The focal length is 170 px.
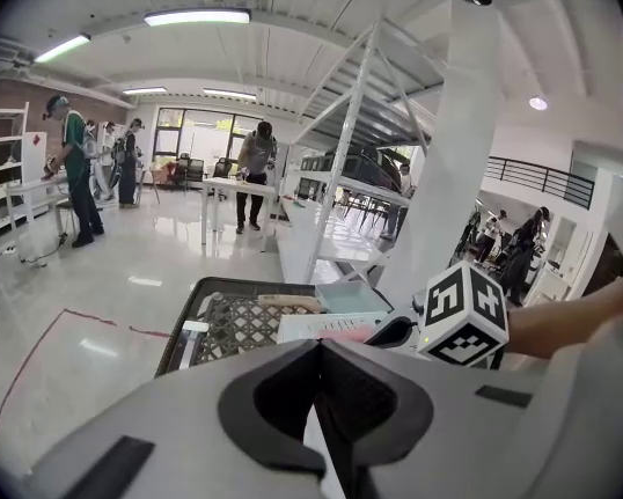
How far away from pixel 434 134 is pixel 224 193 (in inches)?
184.85

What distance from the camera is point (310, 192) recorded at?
261.4cm

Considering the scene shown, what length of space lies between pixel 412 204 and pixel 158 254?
2284 mm

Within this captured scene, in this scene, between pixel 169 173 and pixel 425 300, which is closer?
pixel 425 300

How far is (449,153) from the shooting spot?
2.032 feet

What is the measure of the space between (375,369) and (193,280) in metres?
1.69

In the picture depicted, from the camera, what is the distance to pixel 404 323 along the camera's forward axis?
0.22 metres

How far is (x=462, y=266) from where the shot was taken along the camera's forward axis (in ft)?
0.46

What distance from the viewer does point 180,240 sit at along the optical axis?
6.170ft

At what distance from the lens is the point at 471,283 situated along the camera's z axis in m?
0.12

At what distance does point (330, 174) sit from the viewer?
0.76 meters

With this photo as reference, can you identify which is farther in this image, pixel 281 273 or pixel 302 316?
pixel 281 273

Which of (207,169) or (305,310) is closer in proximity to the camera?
(305,310)

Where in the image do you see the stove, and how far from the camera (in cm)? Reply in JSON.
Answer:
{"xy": [319, 328], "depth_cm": 30.6}

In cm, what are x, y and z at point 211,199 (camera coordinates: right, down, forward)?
(-227.5, -112.9, 359.3)

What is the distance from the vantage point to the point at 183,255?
1645 mm

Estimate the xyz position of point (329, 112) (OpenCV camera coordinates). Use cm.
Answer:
(10.4, -84.4, 90.9)

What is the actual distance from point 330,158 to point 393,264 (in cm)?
87.1
